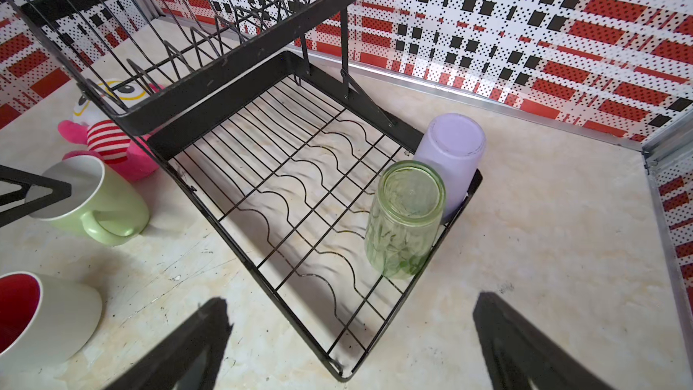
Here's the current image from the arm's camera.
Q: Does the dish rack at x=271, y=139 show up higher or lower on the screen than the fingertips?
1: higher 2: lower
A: 1
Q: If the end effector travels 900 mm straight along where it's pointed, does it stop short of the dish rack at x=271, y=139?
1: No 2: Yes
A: 1
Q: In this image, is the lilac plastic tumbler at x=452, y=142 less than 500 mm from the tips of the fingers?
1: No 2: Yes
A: 2
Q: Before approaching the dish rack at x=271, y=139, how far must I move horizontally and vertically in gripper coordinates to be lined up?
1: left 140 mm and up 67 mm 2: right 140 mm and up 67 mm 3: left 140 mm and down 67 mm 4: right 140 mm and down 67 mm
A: 3
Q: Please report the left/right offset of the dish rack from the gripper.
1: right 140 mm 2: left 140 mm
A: 2
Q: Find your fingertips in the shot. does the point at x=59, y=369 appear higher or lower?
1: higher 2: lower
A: 2
